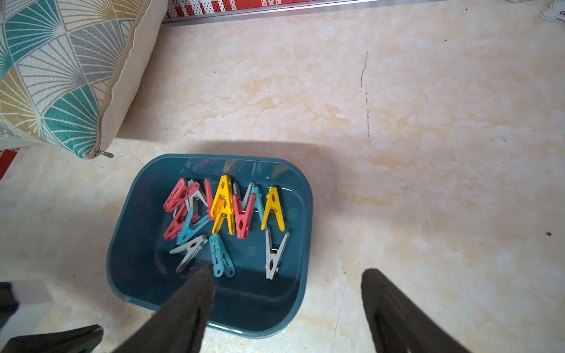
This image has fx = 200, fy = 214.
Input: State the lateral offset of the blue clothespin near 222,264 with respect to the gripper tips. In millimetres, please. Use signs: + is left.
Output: 78
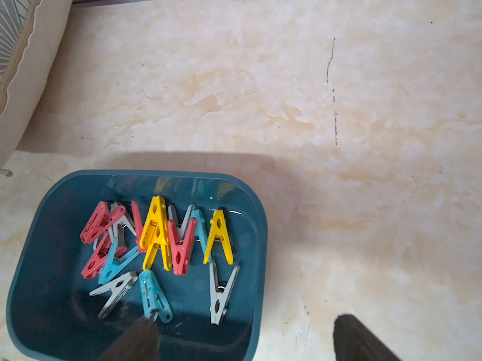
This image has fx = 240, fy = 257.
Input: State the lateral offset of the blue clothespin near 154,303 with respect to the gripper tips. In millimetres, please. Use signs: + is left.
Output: 89
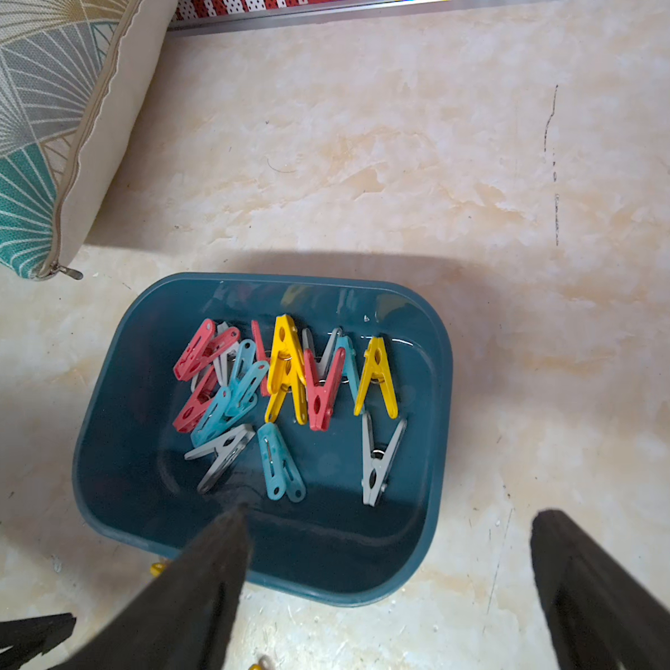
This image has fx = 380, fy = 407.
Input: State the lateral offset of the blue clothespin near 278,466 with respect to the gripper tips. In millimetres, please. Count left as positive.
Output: 73
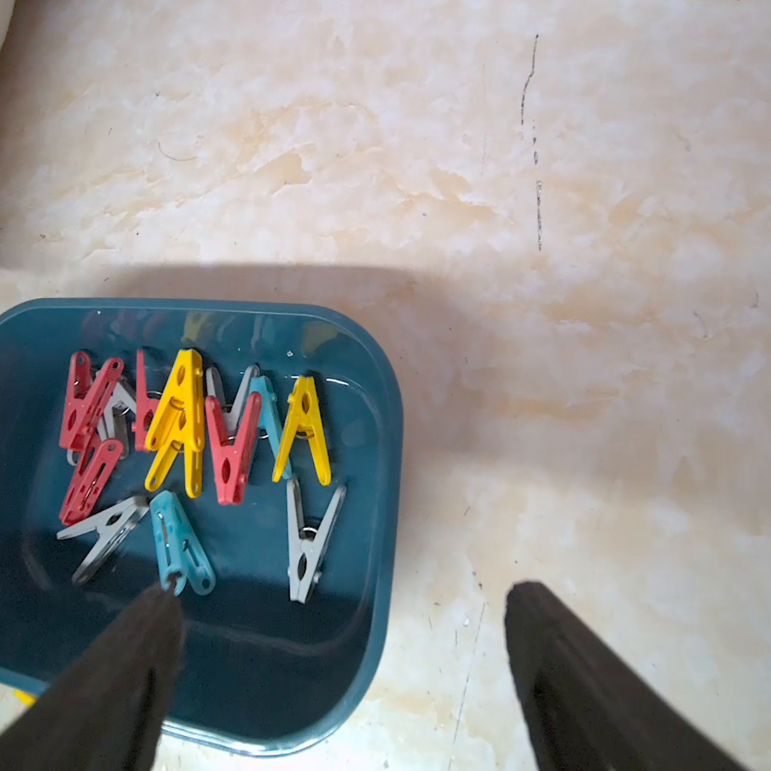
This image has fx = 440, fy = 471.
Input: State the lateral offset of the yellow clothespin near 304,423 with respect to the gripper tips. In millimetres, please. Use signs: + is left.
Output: 18
